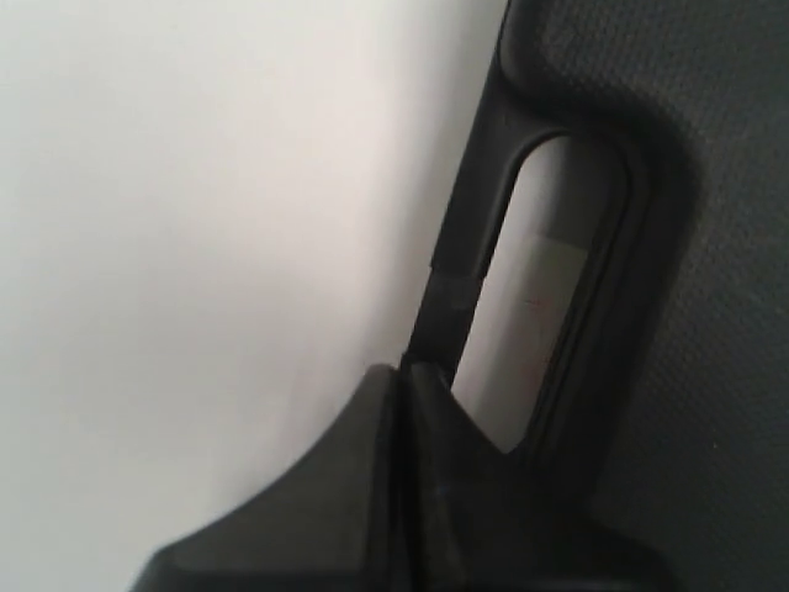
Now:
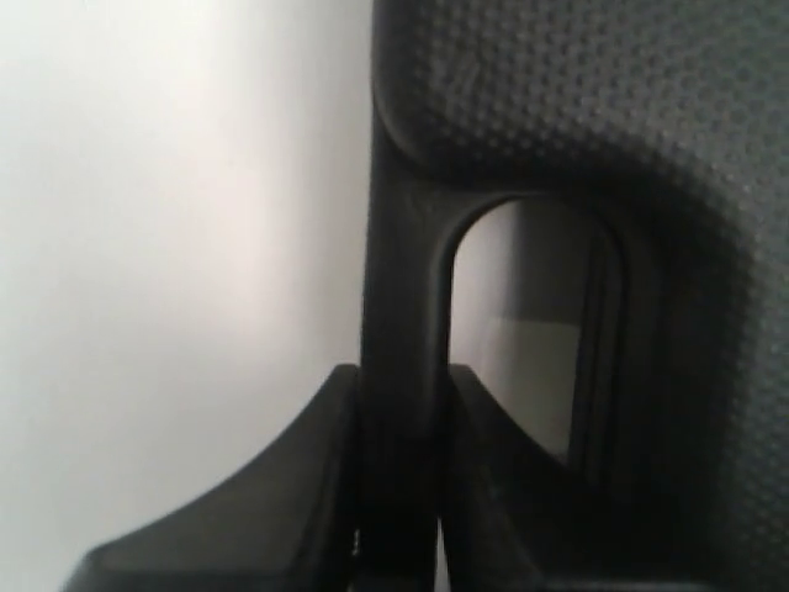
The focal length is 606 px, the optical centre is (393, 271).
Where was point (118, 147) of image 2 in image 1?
[243, 43]
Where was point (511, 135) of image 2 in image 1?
moved
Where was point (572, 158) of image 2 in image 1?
moved
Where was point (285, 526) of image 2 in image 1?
on the gripper
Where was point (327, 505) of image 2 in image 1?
on the gripper
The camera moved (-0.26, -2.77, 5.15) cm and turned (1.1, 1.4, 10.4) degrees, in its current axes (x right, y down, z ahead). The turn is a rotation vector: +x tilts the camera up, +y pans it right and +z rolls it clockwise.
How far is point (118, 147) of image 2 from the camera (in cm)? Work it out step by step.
Match in image 1: (243, 43)
Lens distortion: small
Without the rotation = (243, 43) rotated by (-1.1, -1.4, -10.4) degrees = (191, 87)
Parallax in x = 191 - 118 = 73 px
Pixels from centre = 191 - 393 = -202 px
Depth = (focal length * move right - pixels from centre * move ahead) / parallax = (606 * (-0.26) - (-202) * 5.15) / 73 = (-157.56 - (-1040.3)) / 73 = 882.74 / 73 = 12.1 cm
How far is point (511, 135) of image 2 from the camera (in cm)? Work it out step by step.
Match in image 1: it moved, so can't triangulate
Depth by eye ~ 7.4 cm
